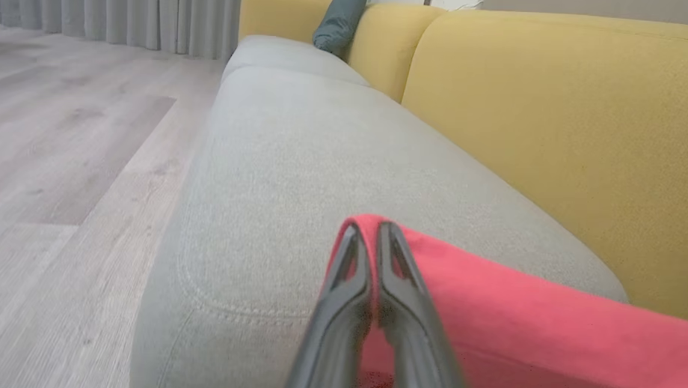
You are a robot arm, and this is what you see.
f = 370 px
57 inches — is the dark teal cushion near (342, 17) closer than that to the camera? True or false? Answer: false
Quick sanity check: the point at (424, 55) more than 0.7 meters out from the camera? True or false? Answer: true
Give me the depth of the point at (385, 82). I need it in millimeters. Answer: about 1470 millimeters
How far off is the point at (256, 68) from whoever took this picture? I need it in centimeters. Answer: about 114.6 centimeters
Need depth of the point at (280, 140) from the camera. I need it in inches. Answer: about 22.6 inches
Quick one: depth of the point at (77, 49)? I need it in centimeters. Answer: about 254.6 centimeters
